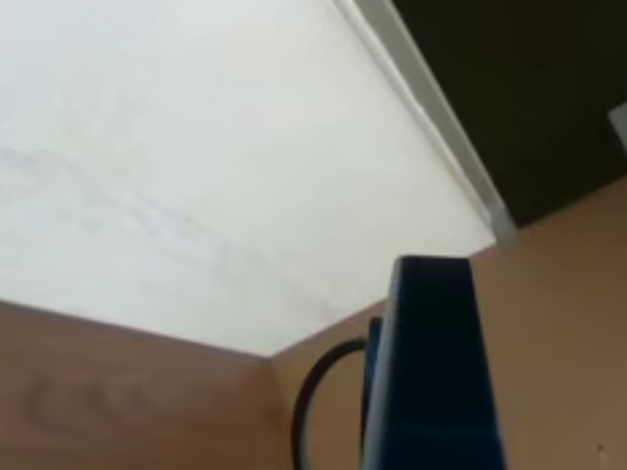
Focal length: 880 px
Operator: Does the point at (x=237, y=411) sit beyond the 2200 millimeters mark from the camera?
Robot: No.
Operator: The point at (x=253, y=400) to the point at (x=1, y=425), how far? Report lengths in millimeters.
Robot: Approximately 487 millimeters.
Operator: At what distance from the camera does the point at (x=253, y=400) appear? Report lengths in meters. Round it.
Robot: 1.11 meters or so.
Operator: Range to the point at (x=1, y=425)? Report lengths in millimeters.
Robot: Estimated at 655 millimeters.
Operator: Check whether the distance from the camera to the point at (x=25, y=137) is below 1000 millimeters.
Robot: Yes.
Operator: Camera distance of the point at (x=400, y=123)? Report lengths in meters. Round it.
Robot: 0.70 meters, roughly.
